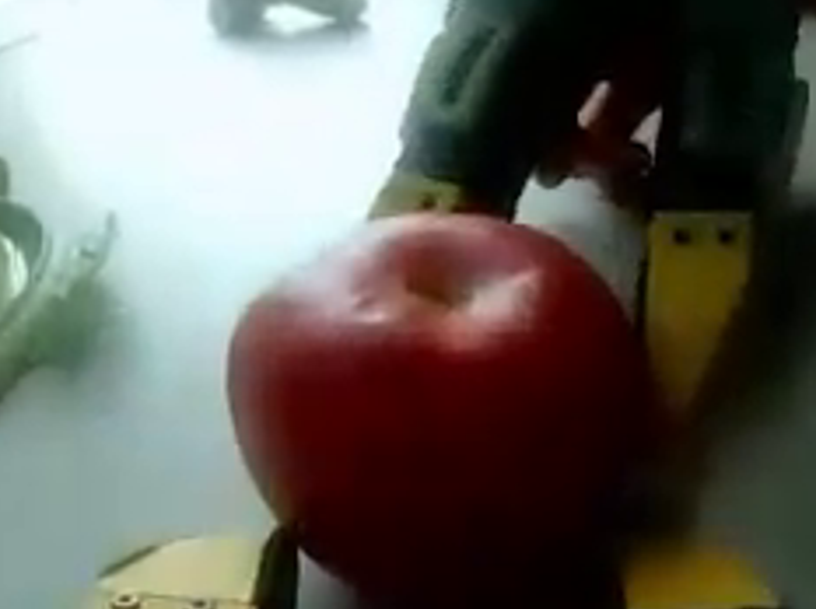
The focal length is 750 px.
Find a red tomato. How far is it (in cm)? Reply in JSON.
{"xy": [436, 383], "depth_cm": 9.6}
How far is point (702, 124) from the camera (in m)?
0.155
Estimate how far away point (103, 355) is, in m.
0.191
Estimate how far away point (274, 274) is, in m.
0.222
